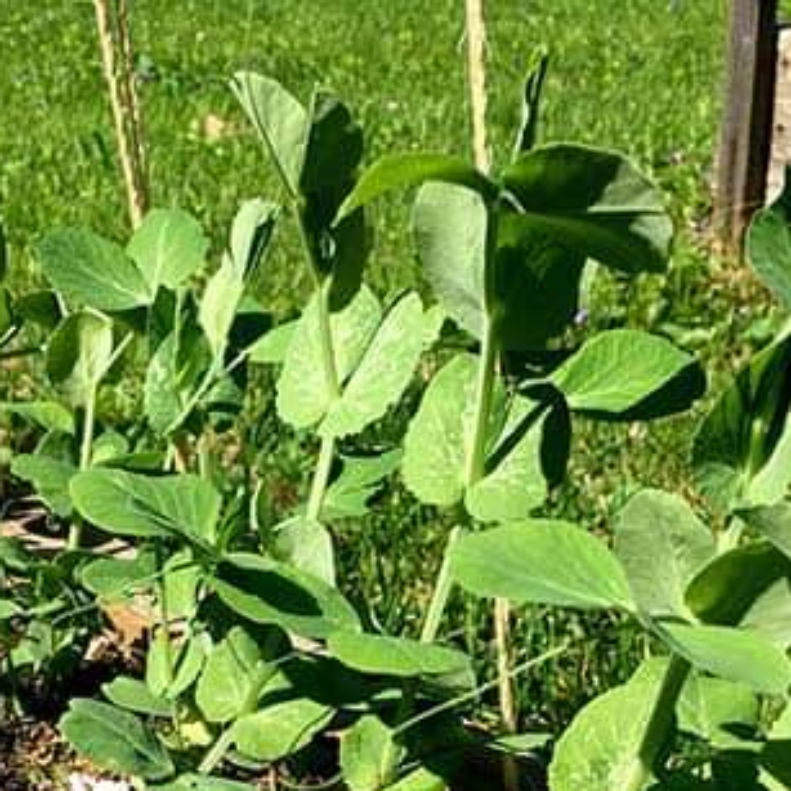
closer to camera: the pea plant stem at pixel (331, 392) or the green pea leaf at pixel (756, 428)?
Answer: the green pea leaf
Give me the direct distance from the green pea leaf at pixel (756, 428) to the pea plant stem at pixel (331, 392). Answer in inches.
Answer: around 6.1 inches
